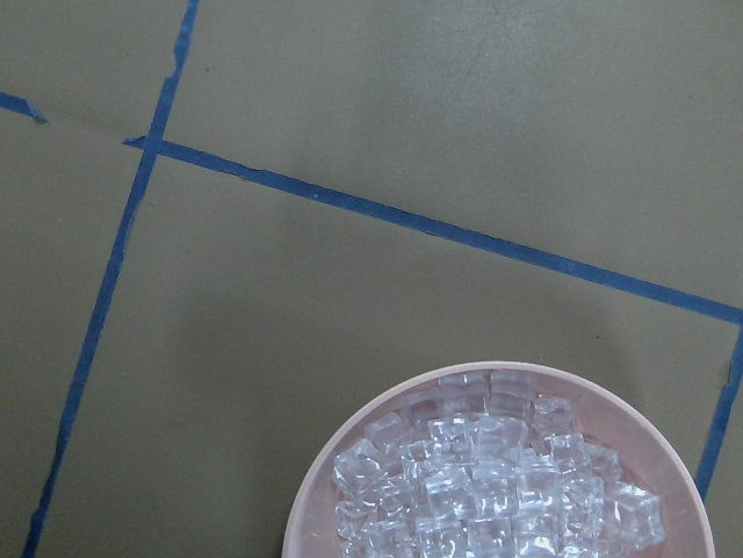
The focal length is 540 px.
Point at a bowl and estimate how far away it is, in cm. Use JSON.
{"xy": [607, 419], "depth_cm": 27.6}
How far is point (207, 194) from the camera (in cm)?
35.5
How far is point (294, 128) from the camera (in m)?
0.353
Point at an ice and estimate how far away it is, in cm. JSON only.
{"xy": [489, 535], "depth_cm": 28.8}
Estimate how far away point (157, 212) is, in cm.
35.5
